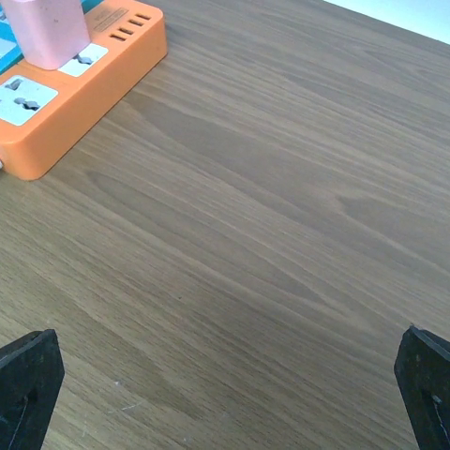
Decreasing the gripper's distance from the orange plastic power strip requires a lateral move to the left.
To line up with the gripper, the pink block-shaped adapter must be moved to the right in this image.
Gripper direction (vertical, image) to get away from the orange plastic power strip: down.
